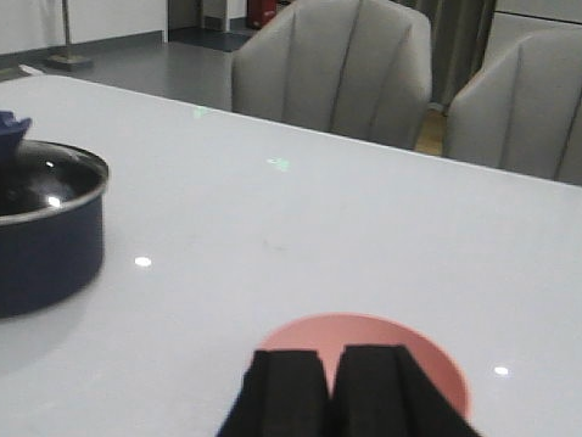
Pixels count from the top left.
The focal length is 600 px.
The spot at pixel <231, 349> has a depth from the camera of 46 cm.
The spot at pixel <124, 110> and the spot at pixel <250, 119> sit about 20 cm from each other.
In this image, the depth of the spot at pixel <250, 119> is roughly 101 cm.
